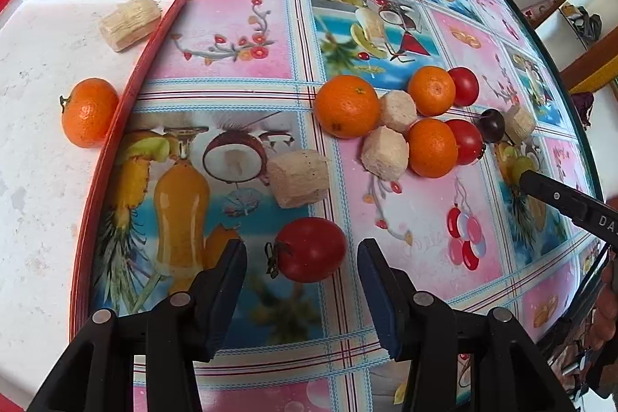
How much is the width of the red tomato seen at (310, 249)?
Maybe 3.2 cm.
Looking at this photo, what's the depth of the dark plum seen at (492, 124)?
18.2 cm or so.
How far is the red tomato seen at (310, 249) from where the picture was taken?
The red tomato seen at (310, 249) sits about 11.1 cm away.
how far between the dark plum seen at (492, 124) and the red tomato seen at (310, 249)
18.0 cm
